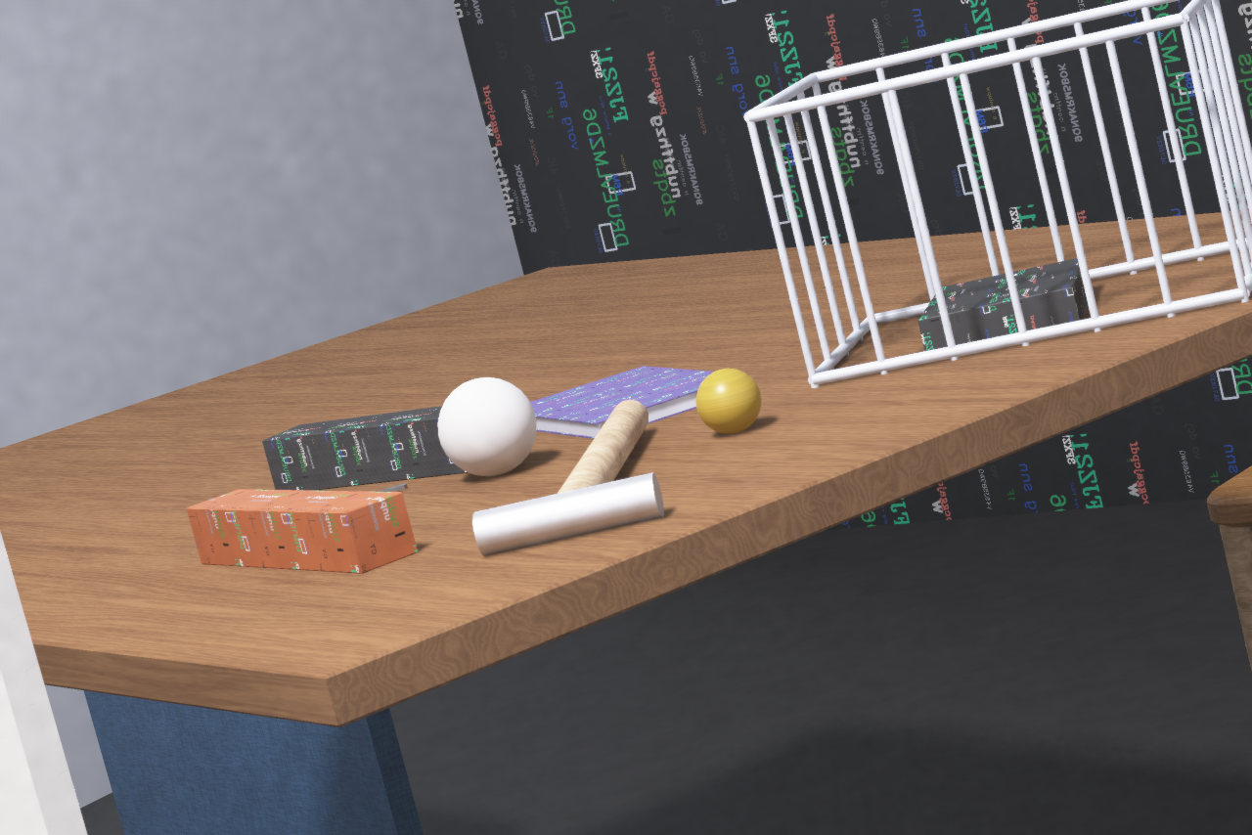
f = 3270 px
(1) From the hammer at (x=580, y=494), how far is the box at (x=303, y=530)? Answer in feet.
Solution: 0.7
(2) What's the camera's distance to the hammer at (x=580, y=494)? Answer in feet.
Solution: 6.3
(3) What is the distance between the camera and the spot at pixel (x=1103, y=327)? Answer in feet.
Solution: 7.1
